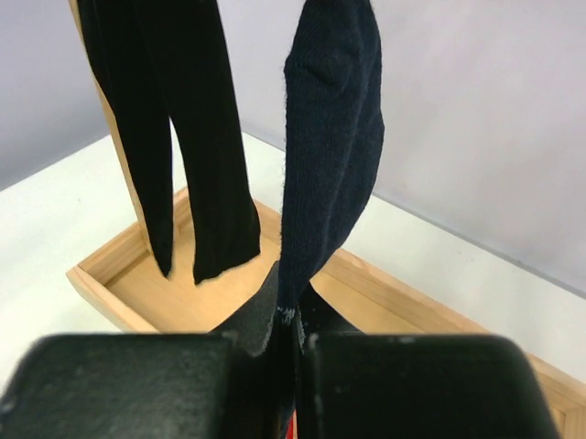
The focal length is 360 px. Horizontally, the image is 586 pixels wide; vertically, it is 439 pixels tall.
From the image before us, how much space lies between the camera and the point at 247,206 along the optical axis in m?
0.277

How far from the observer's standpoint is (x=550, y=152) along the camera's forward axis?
1.514ft

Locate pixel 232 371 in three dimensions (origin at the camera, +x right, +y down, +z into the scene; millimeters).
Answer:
(-6, 15, 36)

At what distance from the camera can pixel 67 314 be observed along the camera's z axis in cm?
43.5

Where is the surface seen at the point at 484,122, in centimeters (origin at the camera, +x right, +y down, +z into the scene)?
(26.4, -13.5, 48.4)

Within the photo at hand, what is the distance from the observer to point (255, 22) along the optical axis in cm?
58.4

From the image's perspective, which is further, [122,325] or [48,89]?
[48,89]

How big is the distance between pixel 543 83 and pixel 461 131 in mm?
109

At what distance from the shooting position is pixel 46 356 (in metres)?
0.033

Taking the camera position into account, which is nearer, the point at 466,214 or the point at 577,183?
the point at 577,183

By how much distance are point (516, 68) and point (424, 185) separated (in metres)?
0.212

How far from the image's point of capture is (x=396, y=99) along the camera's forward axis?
53.3cm

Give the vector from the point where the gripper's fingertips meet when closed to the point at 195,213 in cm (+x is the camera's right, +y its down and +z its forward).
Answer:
(-6.8, -2.6, 11.1)

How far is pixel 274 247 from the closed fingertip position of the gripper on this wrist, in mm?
379

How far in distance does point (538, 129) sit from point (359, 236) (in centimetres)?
27.7

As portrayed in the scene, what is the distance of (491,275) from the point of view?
0.536 metres

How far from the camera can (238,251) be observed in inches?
11.88

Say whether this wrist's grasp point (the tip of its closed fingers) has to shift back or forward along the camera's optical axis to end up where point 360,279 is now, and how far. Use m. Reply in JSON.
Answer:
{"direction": "forward", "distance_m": 0.322}

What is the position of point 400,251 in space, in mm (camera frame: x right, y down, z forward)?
(168, 48, 552)

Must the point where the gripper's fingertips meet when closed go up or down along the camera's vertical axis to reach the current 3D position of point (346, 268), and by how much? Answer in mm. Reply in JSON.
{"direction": "down", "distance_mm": 43}

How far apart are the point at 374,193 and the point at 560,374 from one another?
1.223 feet

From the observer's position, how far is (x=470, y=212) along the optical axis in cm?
57.4

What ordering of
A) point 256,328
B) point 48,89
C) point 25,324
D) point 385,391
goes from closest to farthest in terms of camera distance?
point 385,391, point 256,328, point 25,324, point 48,89

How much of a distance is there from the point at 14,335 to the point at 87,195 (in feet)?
0.774

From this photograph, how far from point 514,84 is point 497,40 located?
58mm

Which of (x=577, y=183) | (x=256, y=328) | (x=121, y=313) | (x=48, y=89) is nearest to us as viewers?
(x=256, y=328)

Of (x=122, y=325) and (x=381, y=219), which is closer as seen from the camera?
(x=122, y=325)
